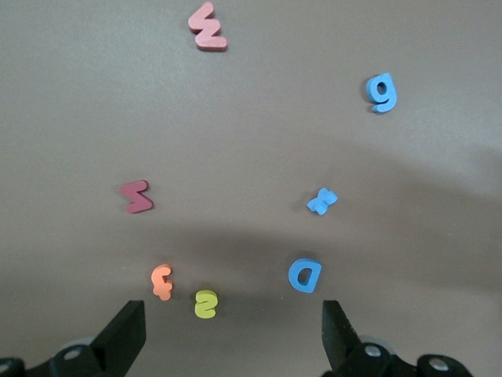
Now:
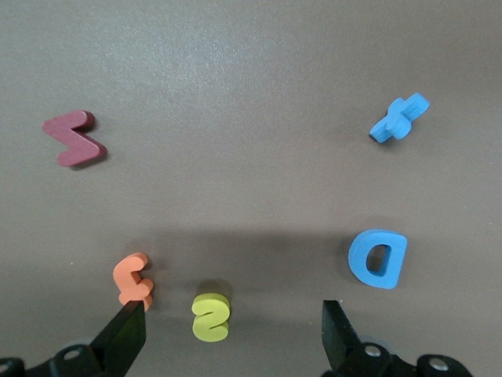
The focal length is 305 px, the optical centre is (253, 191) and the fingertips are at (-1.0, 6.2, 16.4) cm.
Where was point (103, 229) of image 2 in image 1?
[147, 249]
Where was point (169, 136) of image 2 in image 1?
[193, 197]
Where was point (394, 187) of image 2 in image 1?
[318, 235]
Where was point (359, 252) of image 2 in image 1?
[295, 271]
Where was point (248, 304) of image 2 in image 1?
[229, 297]
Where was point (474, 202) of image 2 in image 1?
[360, 247]
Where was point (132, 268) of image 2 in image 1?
[163, 273]
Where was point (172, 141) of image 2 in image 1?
[194, 200]
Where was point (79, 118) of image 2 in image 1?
[142, 186]
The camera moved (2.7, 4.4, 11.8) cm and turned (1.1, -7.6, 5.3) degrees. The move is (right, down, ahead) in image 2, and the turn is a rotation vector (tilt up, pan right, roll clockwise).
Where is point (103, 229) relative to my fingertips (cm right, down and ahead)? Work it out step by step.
In image 1: (147, 249)
Lens distortion: small
Without the rotation = (147, 249) rotated by (-1.1, 7.6, -5.3) degrees = (196, 260)
Disparity in x = 196 - 103 = 93 px
Pixels from centre = 196 - 253 = -57 px
Depth = (focal length × move right - pixels from centre × move ahead) / disparity = (305 × 2.7 - (-57) × 11.8) / 93 = (823.5 - (-672.6)) / 93 = 1496.1 / 93 = 16.1 cm
Right of the camera = (x - centre x) × depth / focal length = (103 - 253) × 16.1 / 305 = -7.9 cm
Down from the camera = (y - centre y) × depth / focal length = (229 - 191) × 16.1 / 305 = 2.0 cm
Offset = (right, down, depth) - fingertips = (-7.9, 2.0, 16.1) - (-1.0, 6.2, 16.4) = (-6.9, -4.2, -0.3) cm
If I closed now, would that point be between the fingertips? no
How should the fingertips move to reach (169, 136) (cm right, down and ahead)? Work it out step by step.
In image 1: (193, 197)
Lens distortion: small
Without the rotation = (193, 197) rotated by (-1.1, 7.6, -5.3) degrees = (235, 206)
Disparity in y = 206 - 136 = 70 px
Pixels from centre = 206 - 191 = 15 px
Depth = (focal length × move down - pixels from centre × move ahead) / disparity = (305 × 4.4 - 15 × 11.8) / 70 = (1342 - 177) / 70 = 1165 / 70 = 16.6 cm
Right of the camera = (x - centre x) × depth / focal length = (169 - 253) × 16.6 / 305 = -4.6 cm
Down from the camera = (y - centre y) × depth / focal length = (136 - 191) × 16.6 / 305 = -3.0 cm
Offset = (right, down, depth) - fingertips = (-4.6, -3.0, 16.6) - (-1.0, 6.2, 16.4) = (-3.6, -9.2, 0.2) cm
If I closed now, would that point be between the fingertips? no
